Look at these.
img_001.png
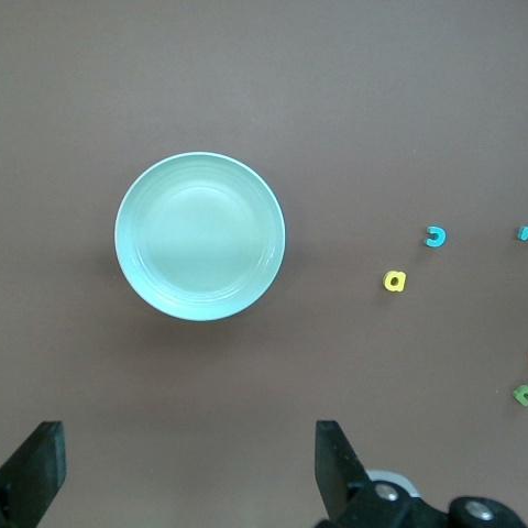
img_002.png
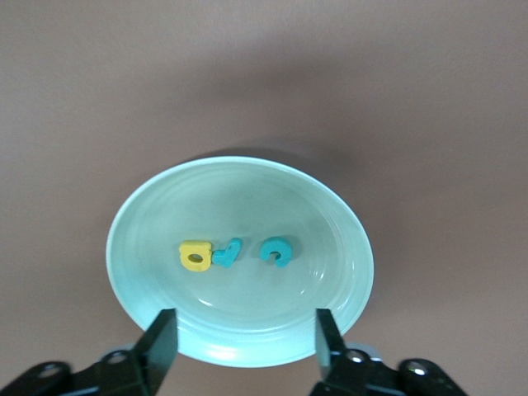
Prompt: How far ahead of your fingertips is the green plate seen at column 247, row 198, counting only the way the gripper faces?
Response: ~6.7 centimetres

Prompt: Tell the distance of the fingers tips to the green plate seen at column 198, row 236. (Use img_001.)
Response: ~36.2 centimetres

